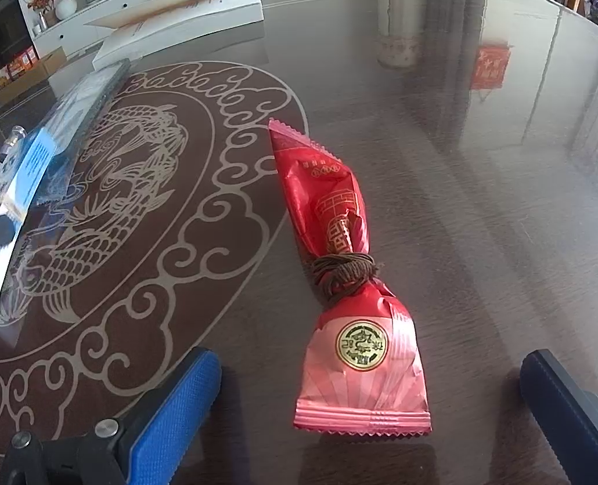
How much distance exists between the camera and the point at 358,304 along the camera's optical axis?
0.326ft

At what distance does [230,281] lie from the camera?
0.468ft

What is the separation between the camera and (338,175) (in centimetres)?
13.0

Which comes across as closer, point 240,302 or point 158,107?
point 240,302

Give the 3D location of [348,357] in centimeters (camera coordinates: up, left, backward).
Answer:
(-3.0, -1.2, -8.9)

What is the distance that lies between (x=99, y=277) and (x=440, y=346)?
0.155 m

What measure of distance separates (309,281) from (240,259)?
0.032 m

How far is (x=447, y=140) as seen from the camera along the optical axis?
0.177m

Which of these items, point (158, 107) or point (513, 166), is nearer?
point (513, 166)

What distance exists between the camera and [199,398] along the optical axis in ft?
0.331

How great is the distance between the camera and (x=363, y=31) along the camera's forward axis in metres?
0.291

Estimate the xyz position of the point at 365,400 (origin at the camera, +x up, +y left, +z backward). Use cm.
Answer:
(-3.9, -1.5, -8.1)

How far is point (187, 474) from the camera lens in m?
0.099

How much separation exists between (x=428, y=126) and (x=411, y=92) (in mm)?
40

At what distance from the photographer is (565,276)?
0.117m

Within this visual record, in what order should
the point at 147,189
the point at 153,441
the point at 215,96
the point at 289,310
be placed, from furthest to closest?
the point at 215,96
the point at 147,189
the point at 289,310
the point at 153,441

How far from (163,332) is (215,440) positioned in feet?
0.158

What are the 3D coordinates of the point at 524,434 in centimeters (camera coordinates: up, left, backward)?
(-6.4, -7.0, -8.7)

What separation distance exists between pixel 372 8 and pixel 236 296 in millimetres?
362

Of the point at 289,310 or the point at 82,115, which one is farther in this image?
the point at 82,115

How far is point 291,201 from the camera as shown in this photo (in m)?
0.128

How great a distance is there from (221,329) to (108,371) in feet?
0.180

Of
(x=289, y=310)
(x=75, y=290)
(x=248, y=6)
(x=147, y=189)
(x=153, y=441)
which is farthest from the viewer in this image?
(x=248, y=6)
